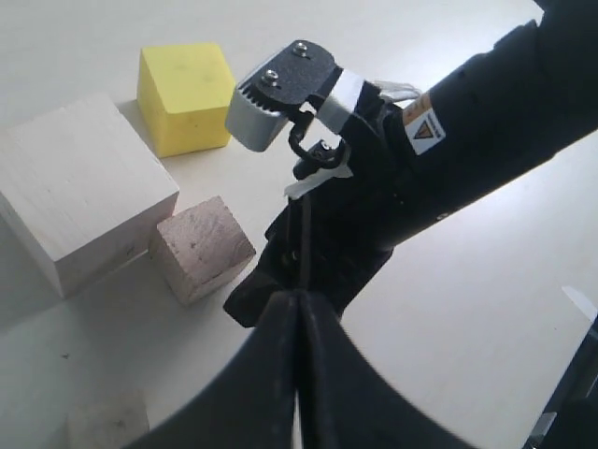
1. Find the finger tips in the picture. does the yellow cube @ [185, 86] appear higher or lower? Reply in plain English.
The yellow cube @ [185, 86] is higher in the picture.
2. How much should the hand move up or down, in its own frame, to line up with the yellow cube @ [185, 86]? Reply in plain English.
Estimate: 3cm up.
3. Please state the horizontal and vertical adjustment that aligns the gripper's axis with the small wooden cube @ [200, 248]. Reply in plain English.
Go 6cm to the left and 6cm down.
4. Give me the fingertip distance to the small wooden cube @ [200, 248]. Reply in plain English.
19cm from the fingertips.
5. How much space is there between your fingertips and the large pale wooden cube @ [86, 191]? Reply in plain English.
roughly 19cm
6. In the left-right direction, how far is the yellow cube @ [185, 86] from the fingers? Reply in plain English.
About 8cm to the left.
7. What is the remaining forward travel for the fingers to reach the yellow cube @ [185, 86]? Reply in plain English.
Something like 24cm.
